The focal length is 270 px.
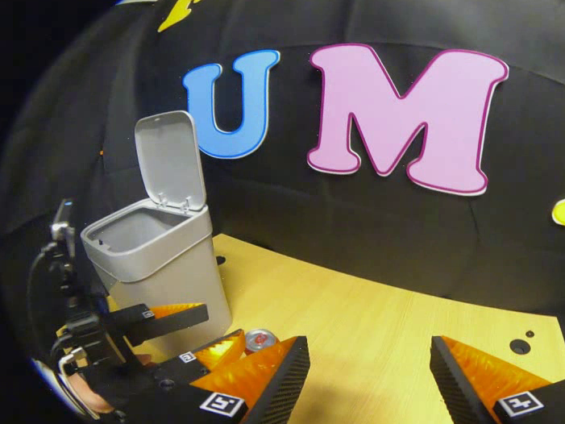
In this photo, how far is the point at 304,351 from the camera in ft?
0.434

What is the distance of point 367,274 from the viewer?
612 mm

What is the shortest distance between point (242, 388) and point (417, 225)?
474 millimetres

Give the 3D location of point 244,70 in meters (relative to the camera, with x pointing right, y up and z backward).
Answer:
(-0.117, 0.363, -0.506)

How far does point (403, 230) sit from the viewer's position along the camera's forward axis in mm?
483

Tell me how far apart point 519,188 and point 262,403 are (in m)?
0.478

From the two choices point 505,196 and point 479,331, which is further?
point 479,331

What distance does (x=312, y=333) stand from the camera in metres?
0.477

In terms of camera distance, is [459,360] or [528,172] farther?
[528,172]

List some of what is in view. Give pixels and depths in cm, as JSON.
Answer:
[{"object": "bin", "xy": [164, 267], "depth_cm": 34.4}]

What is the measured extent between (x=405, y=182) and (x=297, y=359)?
408mm

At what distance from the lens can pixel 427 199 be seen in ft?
1.366

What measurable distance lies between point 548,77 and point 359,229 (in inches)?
20.76

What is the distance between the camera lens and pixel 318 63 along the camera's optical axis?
0.410m

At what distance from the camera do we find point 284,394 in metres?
0.088

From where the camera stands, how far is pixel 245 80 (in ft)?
1.696

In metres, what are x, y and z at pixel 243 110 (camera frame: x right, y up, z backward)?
(-0.107, 0.266, -0.557)

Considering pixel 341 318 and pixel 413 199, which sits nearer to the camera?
pixel 413 199
